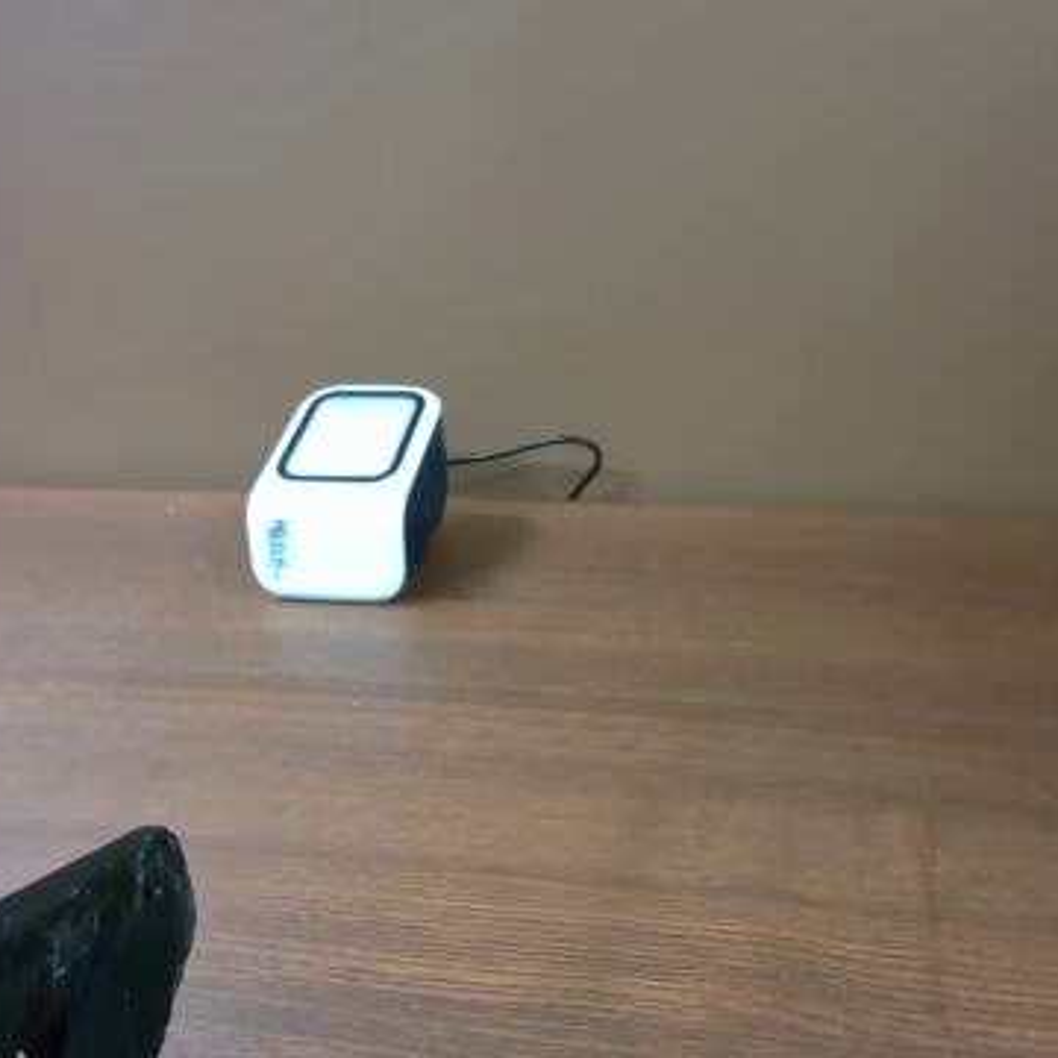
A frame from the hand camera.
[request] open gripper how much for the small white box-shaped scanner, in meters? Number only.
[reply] 0.105
